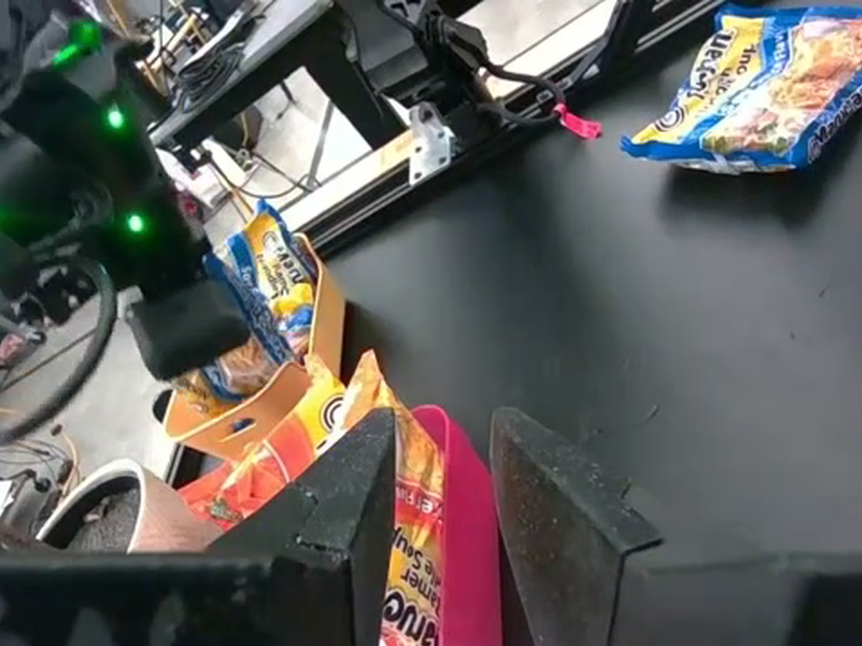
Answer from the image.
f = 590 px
Query: Tell me how to nudge the arm so it's aiming right at the loose blue-and-yellow packet. Roughly is fine. Spell it out.
Result: right by nine inches, up by three inches
Query: Is the red bin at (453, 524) leftward or rightward of the gripper?
Result: right
Query: Please report the up or down distance, in the wrist camera image, between the gripper's pointing line and the red bin. Roughly is fine. Spell it out.
Result: down by five inches
